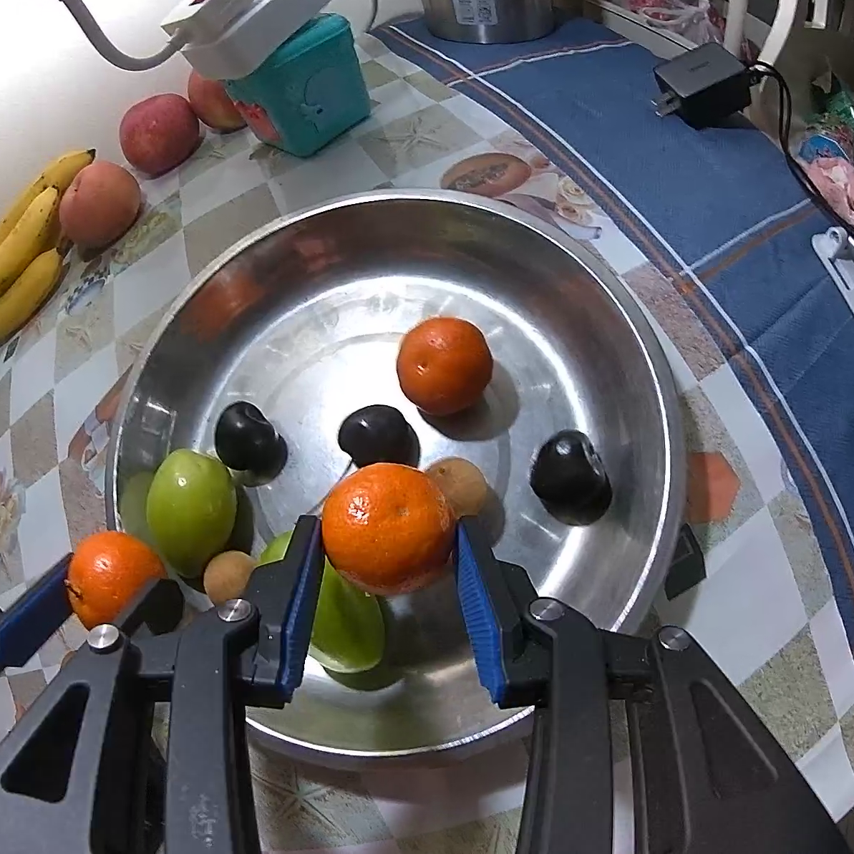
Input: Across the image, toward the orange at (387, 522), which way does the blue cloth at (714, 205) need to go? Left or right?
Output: Left.
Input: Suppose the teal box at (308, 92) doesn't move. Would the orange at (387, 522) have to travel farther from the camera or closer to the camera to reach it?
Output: Farther.
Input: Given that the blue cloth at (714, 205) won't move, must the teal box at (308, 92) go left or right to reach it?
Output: Right.
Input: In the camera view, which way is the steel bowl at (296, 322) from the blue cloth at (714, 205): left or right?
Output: Left.
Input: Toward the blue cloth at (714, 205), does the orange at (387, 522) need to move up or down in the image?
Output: Up.
